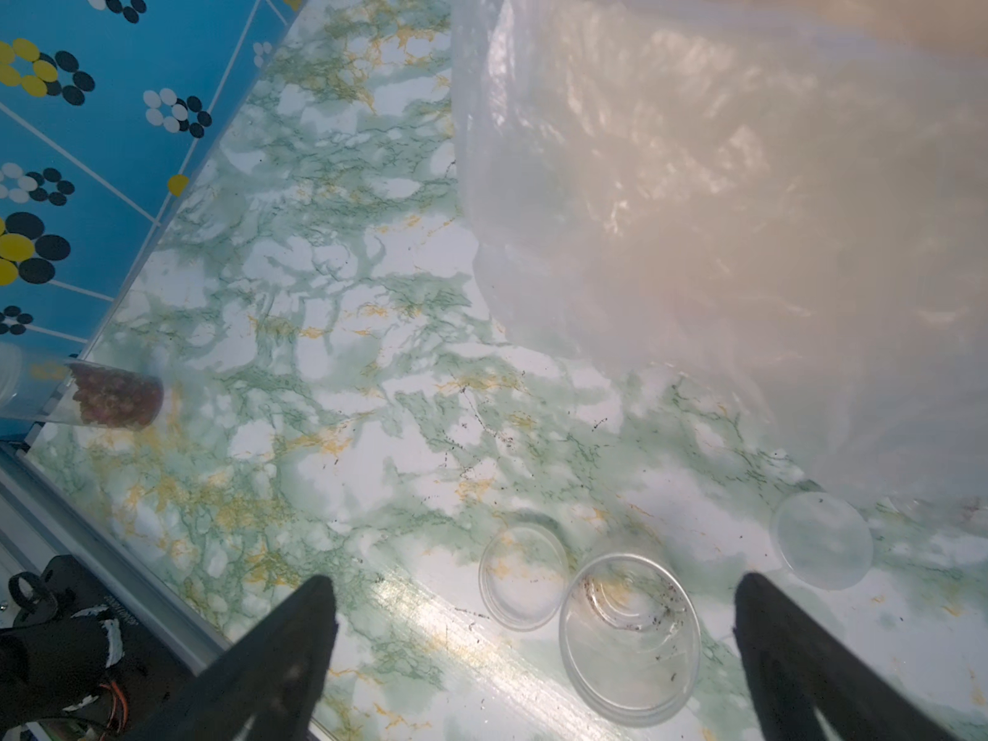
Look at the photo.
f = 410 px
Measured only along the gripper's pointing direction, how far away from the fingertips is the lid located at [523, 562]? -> 153 mm
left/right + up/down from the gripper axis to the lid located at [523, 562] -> 2 mm left, then 176 mm down
